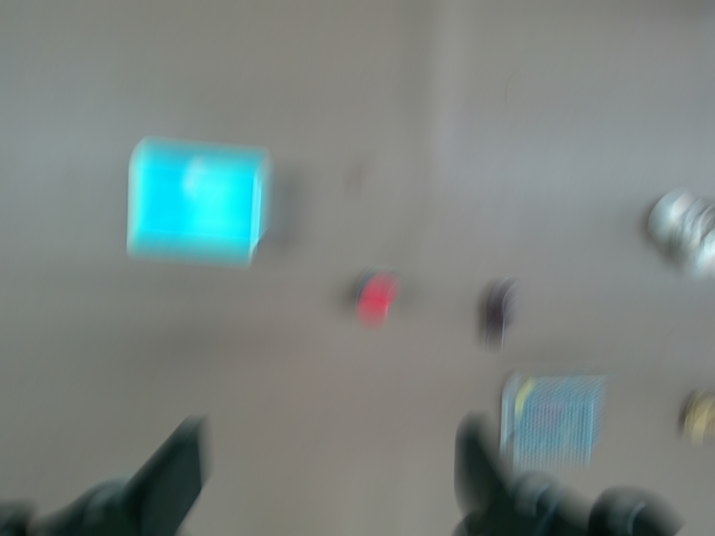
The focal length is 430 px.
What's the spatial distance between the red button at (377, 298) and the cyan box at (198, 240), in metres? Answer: Approx. 0.236m.
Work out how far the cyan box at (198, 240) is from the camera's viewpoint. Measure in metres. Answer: Approx. 0.542m.
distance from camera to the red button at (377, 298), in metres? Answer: Approx. 0.514m.
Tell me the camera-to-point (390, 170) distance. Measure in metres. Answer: Approx. 0.568m.
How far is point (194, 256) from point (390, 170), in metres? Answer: Approx. 0.282m.
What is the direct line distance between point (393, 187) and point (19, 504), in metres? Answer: Approx. 0.685m.
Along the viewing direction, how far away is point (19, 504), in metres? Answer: Approx. 0.608m.
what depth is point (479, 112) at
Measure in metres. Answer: Approx. 0.562m.
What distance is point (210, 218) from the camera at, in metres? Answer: Approx. 0.567m.
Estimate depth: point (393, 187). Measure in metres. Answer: Approx. 0.571m.
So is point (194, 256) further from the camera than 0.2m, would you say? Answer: Yes.
